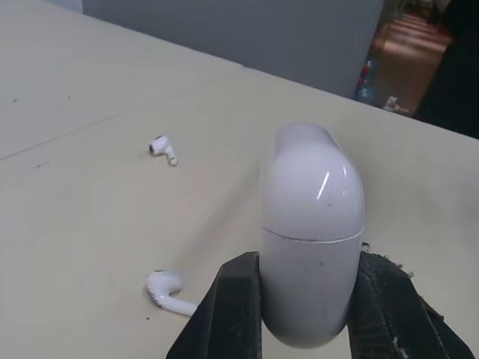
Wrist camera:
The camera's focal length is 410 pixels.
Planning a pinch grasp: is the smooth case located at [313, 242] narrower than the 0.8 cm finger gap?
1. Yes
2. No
2
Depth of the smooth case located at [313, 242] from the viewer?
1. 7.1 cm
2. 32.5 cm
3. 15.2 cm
1
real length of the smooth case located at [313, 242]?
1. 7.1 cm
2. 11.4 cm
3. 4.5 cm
3
